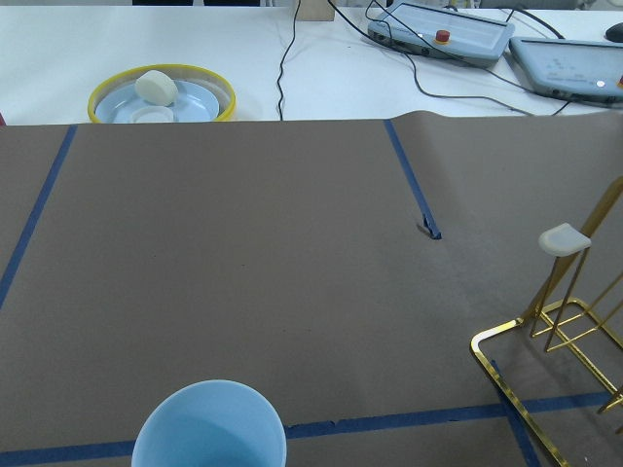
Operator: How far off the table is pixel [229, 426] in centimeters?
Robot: 5.3
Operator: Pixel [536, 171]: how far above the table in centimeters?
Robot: 1.6
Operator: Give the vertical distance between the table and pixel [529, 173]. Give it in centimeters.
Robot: 1.5
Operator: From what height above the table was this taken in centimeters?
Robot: 31.8
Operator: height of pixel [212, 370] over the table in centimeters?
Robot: 0.0
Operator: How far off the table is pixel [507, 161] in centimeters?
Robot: 1.7
